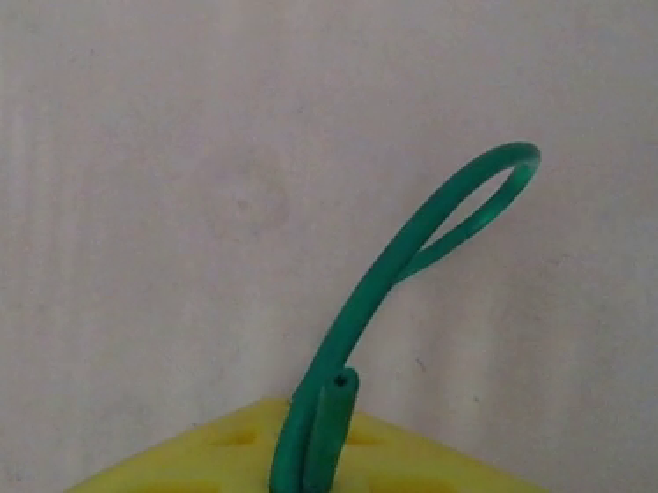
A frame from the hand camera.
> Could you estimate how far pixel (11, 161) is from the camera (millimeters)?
146
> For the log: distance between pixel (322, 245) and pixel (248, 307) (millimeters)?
19
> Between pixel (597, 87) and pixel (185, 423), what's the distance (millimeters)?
101
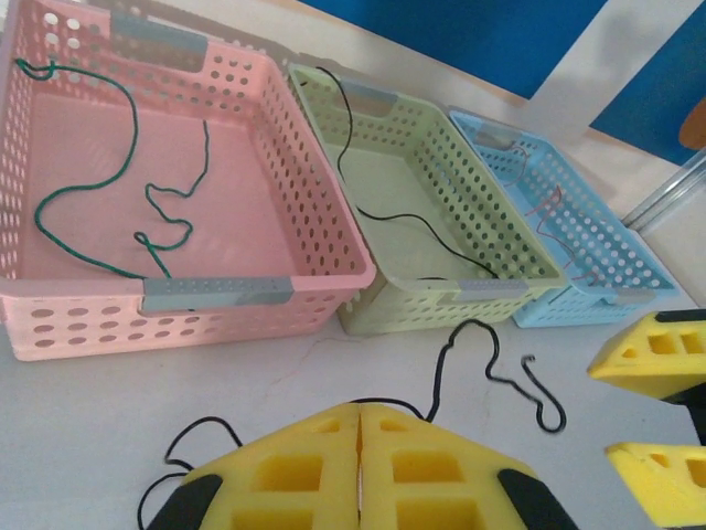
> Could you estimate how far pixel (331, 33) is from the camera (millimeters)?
483
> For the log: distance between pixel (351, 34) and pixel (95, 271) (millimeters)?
371
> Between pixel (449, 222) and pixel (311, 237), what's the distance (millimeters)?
223
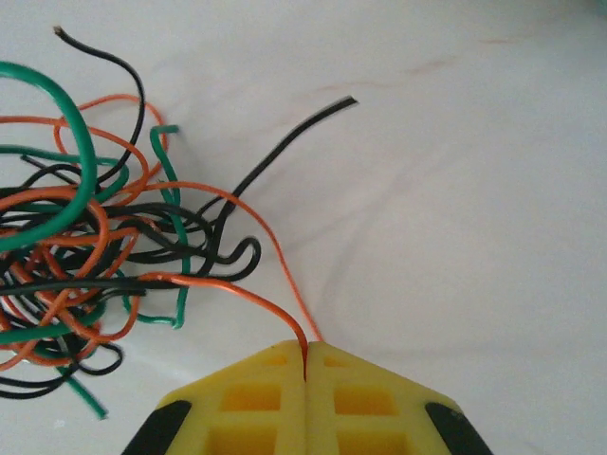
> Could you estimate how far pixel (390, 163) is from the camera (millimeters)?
145
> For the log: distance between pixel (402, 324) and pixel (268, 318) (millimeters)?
53
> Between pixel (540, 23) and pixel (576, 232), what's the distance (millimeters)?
82
